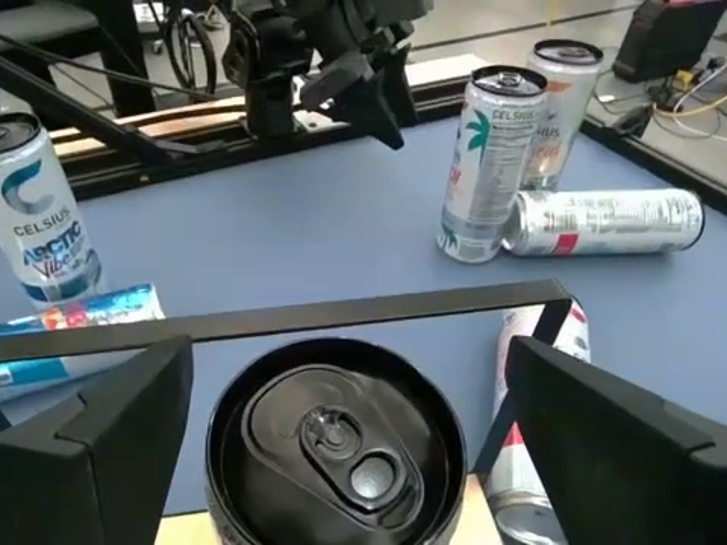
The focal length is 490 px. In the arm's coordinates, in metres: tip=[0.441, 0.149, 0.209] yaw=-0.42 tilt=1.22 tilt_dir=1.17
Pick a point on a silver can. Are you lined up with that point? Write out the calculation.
Silver can: pixel (648, 220)
Going straight down, the gripper lands at: (357, 384)
Error right in the image: about 0.262 m
Error up in the image: about 0.264 m
Image right, in the arm's axes = (cos(yaw), sin(yaw)) = (cos(-0.42), sin(-0.42)) = (0.913, -0.408)
Image up, in the arm's axes = (-sin(yaw), cos(yaw)) = (0.408, 0.913)
Move = error right * image right + error up * image up = 0.262 * (0.913, -0.408) + 0.264 * (0.408, 0.913) = (0.347, 0.134) m
Goal = tip + move = (0.441, 0.149) + (0.347, 0.134) = (0.788, 0.283) m
Length of the move = sqrt(0.347^2 + 0.134^2) = 0.372 m
Lined up (within 0.02 m)? 0.372 >= 0.02, so no
